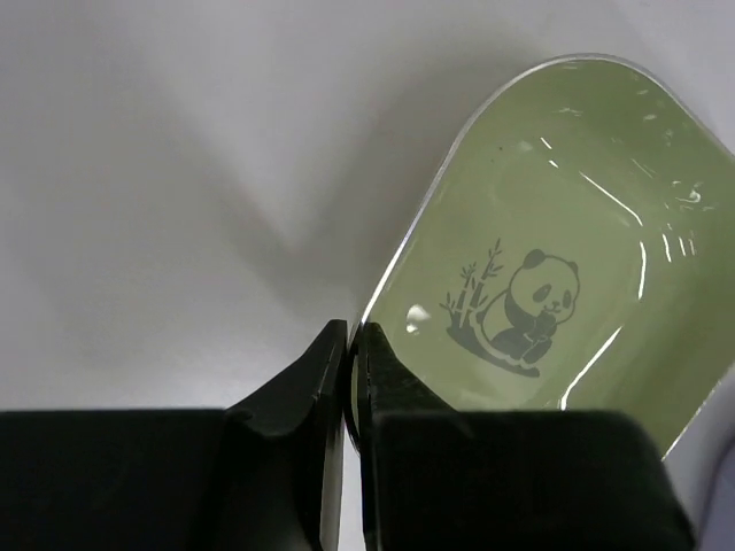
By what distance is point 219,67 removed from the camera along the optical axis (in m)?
0.138

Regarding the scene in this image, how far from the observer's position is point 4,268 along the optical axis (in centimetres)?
14.4

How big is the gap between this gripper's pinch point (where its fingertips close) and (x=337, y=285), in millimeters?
22

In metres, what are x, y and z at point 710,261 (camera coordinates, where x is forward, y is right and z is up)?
(0.166, 0.127, 0.008)

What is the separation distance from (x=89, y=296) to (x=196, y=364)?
0.140ft

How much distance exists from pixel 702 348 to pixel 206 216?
190mm

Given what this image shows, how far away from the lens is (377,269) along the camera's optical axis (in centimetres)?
16.2

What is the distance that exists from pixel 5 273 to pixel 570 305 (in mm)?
197

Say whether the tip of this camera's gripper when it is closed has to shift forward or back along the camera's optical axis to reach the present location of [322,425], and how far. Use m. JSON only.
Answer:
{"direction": "back", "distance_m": 0.073}

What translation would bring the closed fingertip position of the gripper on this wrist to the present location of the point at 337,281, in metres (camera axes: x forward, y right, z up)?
(0.014, -0.006, 0.016)

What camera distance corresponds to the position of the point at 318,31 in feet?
0.458

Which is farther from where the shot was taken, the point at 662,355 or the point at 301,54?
the point at 662,355

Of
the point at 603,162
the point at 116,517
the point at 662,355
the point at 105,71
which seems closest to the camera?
the point at 116,517

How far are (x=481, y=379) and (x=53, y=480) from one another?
0.156 m

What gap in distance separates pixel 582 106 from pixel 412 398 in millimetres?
120

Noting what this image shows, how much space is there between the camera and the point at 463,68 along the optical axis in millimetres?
150

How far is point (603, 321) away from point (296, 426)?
15.2cm

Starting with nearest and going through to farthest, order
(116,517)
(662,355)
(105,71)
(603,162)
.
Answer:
(116,517) → (105,71) → (603,162) → (662,355)

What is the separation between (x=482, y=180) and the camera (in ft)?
0.484

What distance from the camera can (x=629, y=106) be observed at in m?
0.150

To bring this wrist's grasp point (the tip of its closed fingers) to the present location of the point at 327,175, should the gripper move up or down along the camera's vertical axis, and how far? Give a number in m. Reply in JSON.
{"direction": "up", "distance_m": 0.052}

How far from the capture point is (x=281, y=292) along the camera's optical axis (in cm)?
16.1

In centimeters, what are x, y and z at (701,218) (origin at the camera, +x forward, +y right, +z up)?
(16.5, 12.3, 2.3)

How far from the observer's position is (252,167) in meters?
0.148

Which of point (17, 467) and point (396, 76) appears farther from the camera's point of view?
point (396, 76)

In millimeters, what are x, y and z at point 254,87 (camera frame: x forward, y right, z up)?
(141, -37, 61)

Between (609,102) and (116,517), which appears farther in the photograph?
(609,102)
